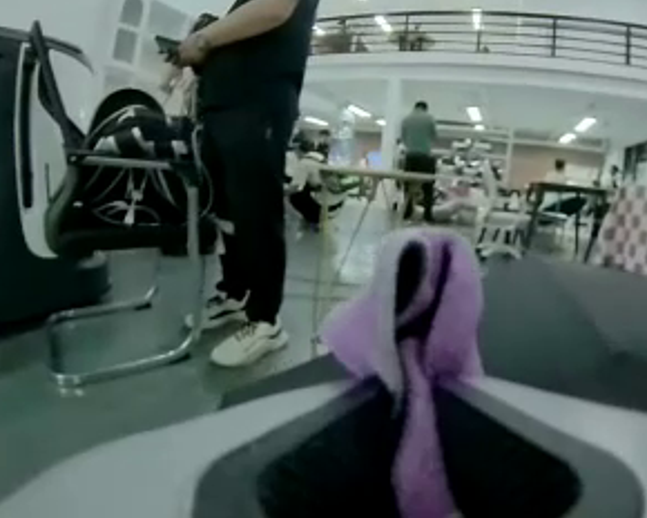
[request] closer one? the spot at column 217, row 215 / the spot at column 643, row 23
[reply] the spot at column 217, row 215
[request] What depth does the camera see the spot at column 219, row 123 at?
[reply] 101.7 centimetres
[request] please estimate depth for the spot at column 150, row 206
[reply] 101.5 centimetres
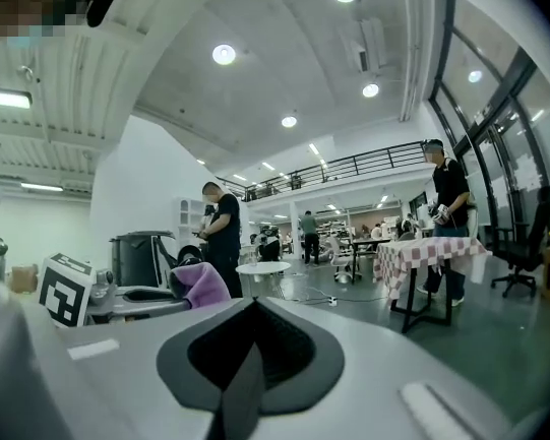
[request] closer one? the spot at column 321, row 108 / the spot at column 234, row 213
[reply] the spot at column 234, row 213
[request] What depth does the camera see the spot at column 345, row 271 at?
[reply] 287.7 centimetres
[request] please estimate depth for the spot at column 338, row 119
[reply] 531.8 centimetres
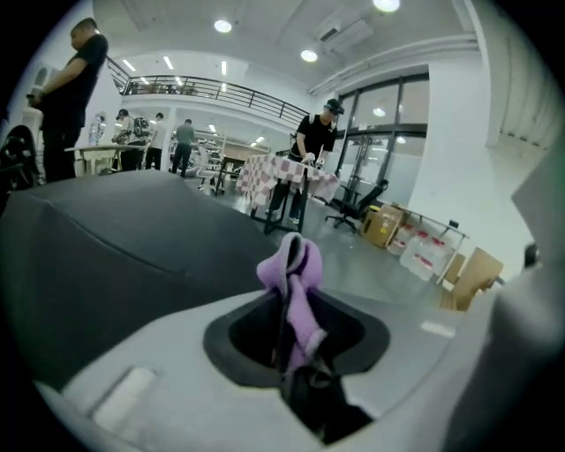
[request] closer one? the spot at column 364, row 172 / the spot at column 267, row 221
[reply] the spot at column 267, row 221
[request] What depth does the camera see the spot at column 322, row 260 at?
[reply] 125.1 centimetres
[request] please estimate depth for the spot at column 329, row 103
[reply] 116.8 centimetres
